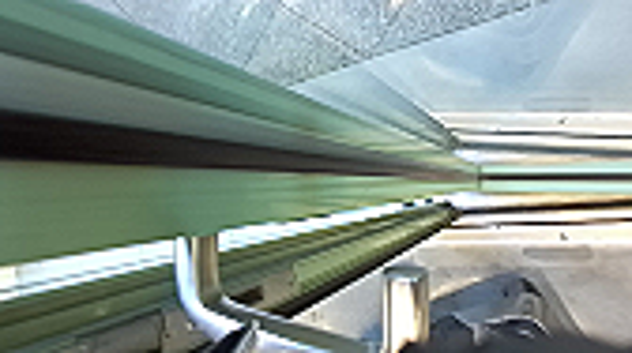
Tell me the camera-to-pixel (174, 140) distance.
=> About 15.4cm
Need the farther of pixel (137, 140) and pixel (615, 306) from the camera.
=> Pixel (615, 306)
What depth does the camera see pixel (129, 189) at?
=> About 13.5cm
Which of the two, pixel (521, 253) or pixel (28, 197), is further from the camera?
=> Pixel (521, 253)
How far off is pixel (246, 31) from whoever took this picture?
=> About 130.6cm
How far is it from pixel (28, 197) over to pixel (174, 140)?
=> About 5.9cm
